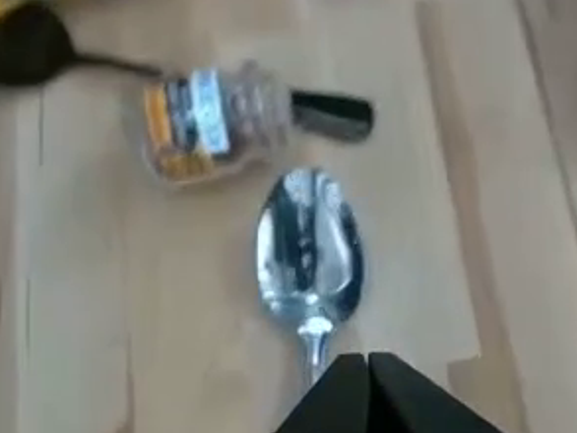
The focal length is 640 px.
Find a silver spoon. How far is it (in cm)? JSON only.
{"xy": [312, 266], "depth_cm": 23.4}
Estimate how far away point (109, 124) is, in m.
0.27
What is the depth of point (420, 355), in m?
0.24
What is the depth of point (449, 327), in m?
0.24
